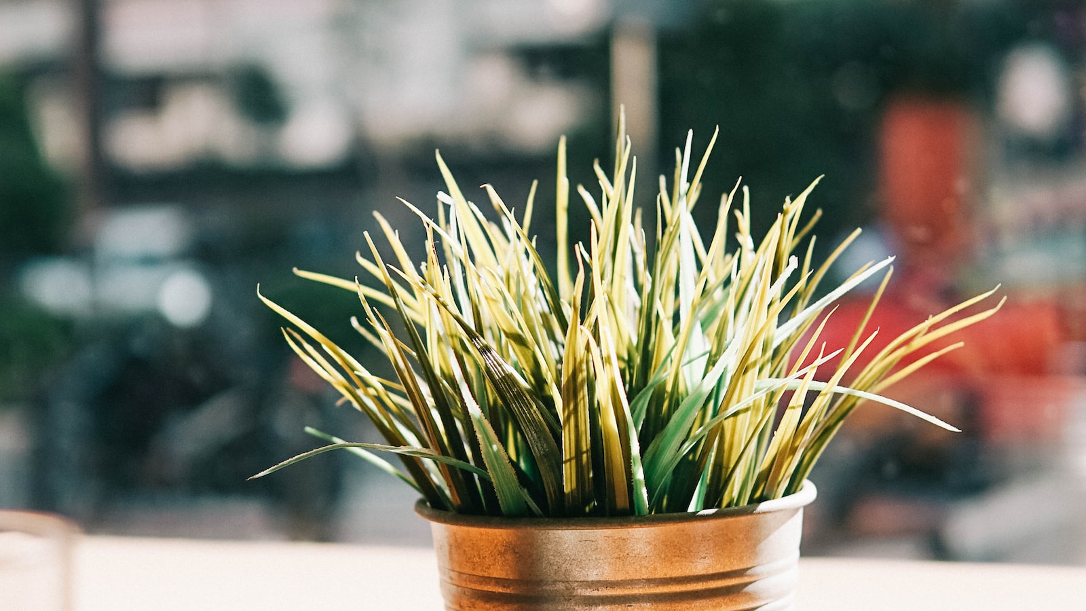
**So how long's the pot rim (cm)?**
11.7

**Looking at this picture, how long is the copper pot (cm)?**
10.4

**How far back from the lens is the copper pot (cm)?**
41.5

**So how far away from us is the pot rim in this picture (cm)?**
41.6

